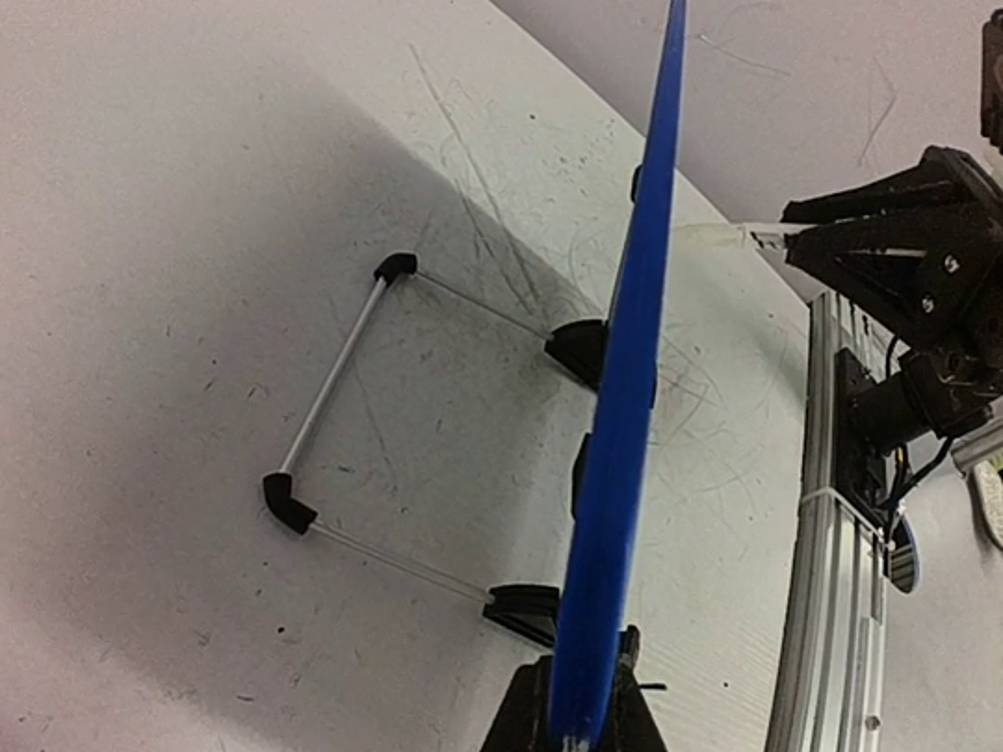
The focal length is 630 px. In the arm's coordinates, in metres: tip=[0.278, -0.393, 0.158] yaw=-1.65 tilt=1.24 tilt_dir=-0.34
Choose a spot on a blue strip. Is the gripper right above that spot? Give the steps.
Blue strip: pixel (584, 658)
Going straight down, the gripper lands at: (317, 730)
Offset right in the image ≈ -0.024 m (measured in the arm's xy plane; from this camera angle, the point appears right of the landing spot)
Offset up in the image ≈ -0.005 m (measured in the arm's xy plane; from this camera angle, the point appears above the landing spot)
Image right, in the arm's axes = (cos(yaw), sin(yaw)) = (cos(-1.65), sin(-1.65)) = (-0.079, -0.997)
Image up, in the arm's axes = (-sin(yaw), cos(yaw)) = (0.997, -0.079)
Move = offset right · image right + offset up · image up = -0.024 · (-0.079, -0.997) + (-0.005) · (0.997, -0.079) = (-0.003, 0.024) m
New position = tip + move = (0.278, -0.393) + (-0.003, 0.024) = (0.275, -0.369) m
Length of the move = √((-0.003)² + 0.024²) = 0.024 m
Lined up (within 0.02 m)? 0.024 ≥ 0.02, so no
